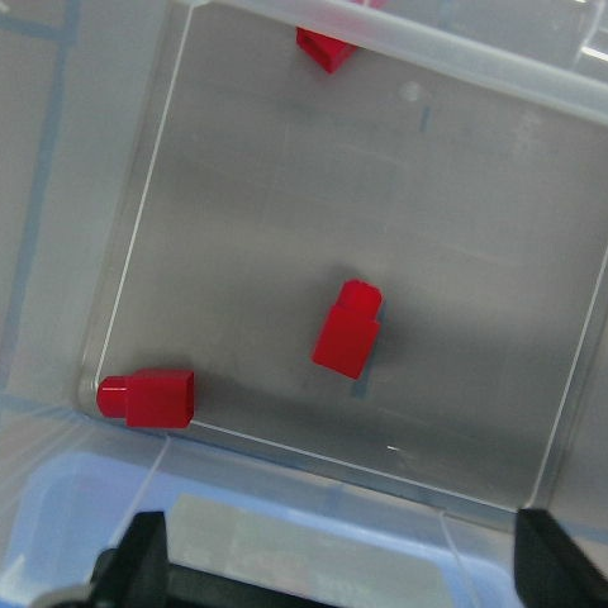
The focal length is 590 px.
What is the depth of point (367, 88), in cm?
37.8
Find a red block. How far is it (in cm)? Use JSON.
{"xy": [152, 398], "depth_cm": 35.4}
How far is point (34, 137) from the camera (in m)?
0.270
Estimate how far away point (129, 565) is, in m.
0.118
